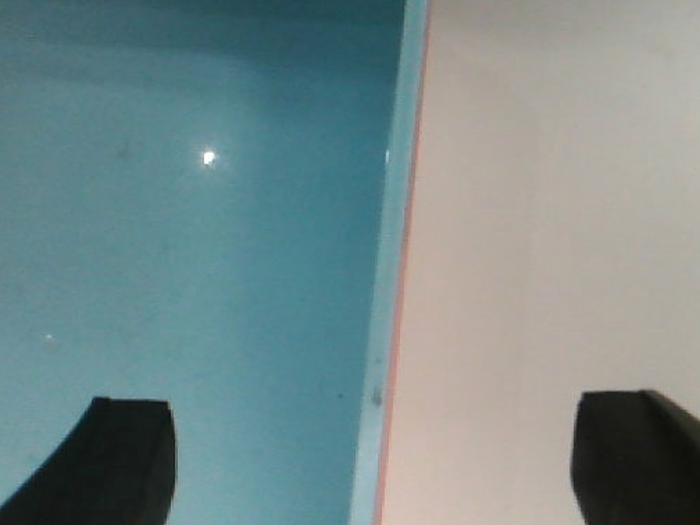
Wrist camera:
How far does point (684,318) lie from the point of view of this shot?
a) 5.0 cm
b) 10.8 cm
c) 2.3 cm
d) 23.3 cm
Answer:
d
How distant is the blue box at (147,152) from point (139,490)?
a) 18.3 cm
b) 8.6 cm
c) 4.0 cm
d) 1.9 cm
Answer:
a
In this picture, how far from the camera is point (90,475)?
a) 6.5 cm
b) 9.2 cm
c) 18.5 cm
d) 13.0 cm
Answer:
b
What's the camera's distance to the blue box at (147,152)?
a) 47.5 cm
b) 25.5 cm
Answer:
b
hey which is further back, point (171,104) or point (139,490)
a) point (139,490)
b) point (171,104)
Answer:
b
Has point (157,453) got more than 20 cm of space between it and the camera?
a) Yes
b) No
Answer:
b
